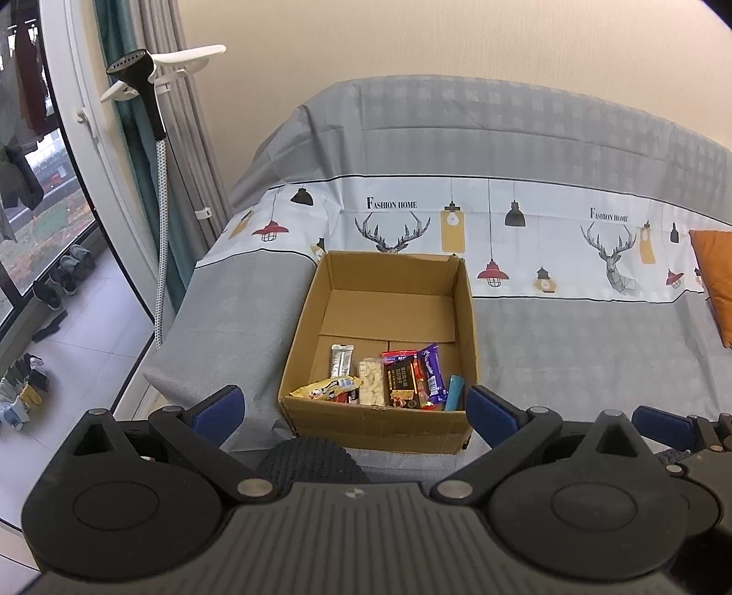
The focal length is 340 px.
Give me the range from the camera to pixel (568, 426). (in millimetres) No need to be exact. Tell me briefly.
Pixel (568, 426) sits about 82 millimetres away.

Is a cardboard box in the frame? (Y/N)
Y

